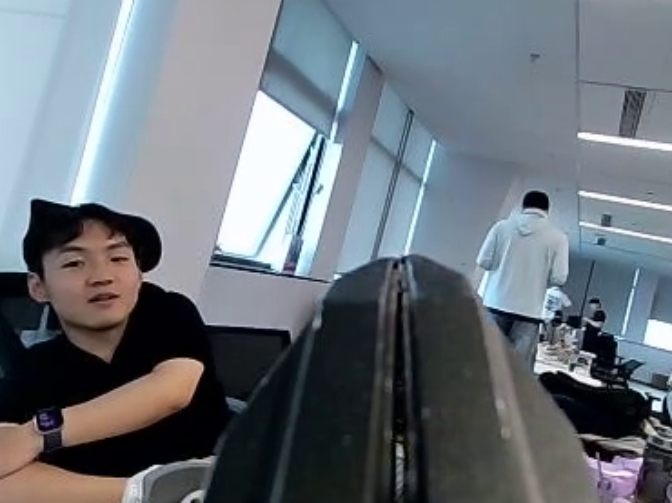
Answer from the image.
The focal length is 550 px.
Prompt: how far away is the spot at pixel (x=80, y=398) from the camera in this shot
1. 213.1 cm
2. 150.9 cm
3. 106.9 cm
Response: 3

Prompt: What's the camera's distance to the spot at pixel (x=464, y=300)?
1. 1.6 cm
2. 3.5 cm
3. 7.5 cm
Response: 3

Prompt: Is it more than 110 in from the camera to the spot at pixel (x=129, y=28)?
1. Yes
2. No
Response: 2

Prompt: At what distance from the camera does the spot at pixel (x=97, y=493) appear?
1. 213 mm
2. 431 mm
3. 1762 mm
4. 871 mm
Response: 4

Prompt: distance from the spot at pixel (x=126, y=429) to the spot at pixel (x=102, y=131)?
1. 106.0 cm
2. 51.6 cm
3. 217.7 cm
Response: 1

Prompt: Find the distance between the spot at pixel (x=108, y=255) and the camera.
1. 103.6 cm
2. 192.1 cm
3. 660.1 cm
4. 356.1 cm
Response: 1

